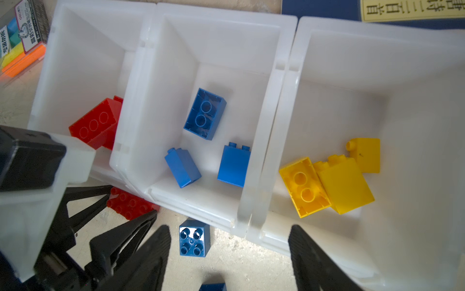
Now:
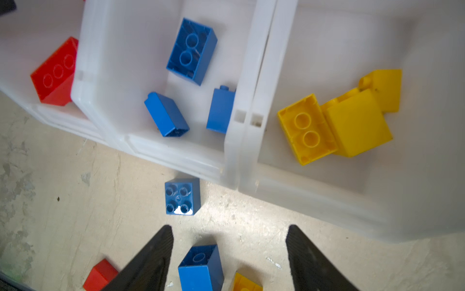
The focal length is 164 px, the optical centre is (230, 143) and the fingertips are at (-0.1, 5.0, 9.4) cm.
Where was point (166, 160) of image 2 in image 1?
[182, 208]
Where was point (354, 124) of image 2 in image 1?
[343, 186]
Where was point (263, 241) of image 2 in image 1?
[267, 281]
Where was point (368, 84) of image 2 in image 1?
[353, 148]
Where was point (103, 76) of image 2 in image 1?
[137, 146]
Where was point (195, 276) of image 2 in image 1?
out of view
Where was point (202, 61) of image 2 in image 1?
[214, 122]
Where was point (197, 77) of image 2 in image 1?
[210, 136]
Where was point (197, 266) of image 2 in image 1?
out of view
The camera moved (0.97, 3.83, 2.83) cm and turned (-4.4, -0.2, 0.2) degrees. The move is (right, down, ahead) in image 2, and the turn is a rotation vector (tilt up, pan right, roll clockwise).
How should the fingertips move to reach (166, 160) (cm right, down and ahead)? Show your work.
In image 1: (182, 208)
Lens distortion: small, but non-square pixels can throw off triangulation
Depth: about 15.0 cm
Right of the camera = (x - centre x) * depth / focal length = (166 - 230) * 15.0 / 164 = -5.9 cm
Down from the camera = (y - centre y) * depth / focal length = (160 - 143) * 15.0 / 164 = 1.6 cm
From the fingertips = (right, down, depth) - fingertips = (-5.9, 1.6, 15.0) - (-0.1, 5.0, 9.4) = (-5.8, -3.4, 5.6) cm
Is that point where the fingertips would close? no
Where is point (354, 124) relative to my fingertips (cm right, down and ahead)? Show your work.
In image 1: (343, 186)
Lens distortion: small
Corrected for the turn = (343, 186) rotated by (4.4, 0.2, -0.2) degrees = (342, 172)
Disparity in y = 172 - 124 = 48 px
Pixels from centre = 172 - 143 = 29 px
Depth = (focal length * move down - pixels from centre * move ahead) / disparity = (164 * 3.83 - 29 * 2.83) / 48 = (628.12 - 82.07) / 48 = 546.05 / 48 = 11.4 cm
Right of the camera = (x - centre x) * depth / focal length = (354 - 230) * 11.4 / 164 = 8.6 cm
Down from the camera = (y - centre y) * depth / focal length = (124 - 143) * 11.4 / 164 = -1.3 cm
From the fingertips = (right, down, depth) - fingertips = (8.6, -1.3, 11.4) - (-0.1, 5.0, 9.4) = (8.7, -6.3, 2.0) cm
Is that point where the fingertips would close? no
